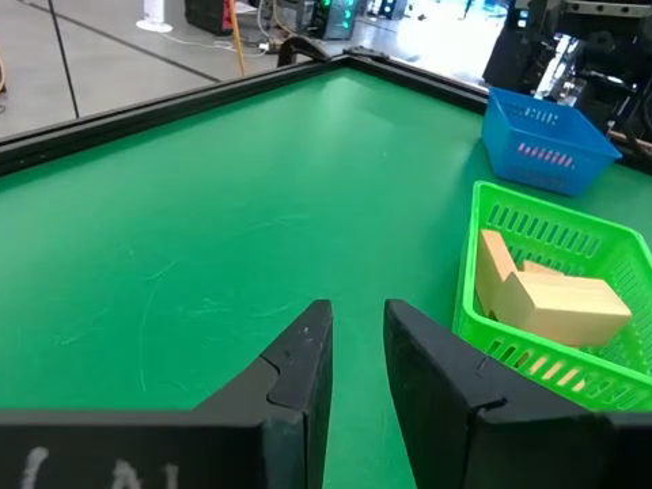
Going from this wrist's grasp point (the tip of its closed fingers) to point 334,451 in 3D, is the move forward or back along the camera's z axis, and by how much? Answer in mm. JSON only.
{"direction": "forward", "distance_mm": 93}

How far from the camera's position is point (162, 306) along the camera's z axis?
24.8cm

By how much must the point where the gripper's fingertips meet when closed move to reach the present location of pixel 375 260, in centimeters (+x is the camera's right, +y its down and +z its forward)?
(2.9, -0.8, 21.4)

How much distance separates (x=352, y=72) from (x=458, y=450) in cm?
70.6

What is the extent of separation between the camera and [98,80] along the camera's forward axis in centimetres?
262.5

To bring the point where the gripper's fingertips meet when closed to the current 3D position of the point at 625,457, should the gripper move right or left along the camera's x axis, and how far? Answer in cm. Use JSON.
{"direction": "right", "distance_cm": 1.7}

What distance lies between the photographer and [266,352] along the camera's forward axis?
0.076m

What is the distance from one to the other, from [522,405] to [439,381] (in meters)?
0.013

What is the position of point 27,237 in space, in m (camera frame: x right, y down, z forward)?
(-0.188, -0.005, 0.269)

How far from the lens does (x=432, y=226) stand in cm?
37.6

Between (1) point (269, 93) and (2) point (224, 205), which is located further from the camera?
(1) point (269, 93)

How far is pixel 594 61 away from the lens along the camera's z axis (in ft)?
1.863

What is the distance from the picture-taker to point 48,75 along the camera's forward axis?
2556 millimetres

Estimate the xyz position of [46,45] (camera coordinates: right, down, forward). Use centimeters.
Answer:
(-190.0, -135.4, 291.2)

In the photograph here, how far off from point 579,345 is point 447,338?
8.93 inches

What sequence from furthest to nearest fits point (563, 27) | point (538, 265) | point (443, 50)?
point (443, 50) > point (563, 27) > point (538, 265)

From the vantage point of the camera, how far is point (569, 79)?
59.4 cm

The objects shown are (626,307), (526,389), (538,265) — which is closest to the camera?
(526,389)

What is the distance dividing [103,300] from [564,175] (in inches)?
17.31

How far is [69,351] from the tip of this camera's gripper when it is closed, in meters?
0.173

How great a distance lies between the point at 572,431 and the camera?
38 mm

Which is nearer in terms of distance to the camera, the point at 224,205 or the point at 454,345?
the point at 454,345

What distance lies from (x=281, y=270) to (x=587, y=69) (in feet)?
1.740

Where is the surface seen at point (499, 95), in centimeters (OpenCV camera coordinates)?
(21.2, -18.3, 54.5)

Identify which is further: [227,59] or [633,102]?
[227,59]

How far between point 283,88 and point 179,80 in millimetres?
2640

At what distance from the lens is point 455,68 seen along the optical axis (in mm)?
4417
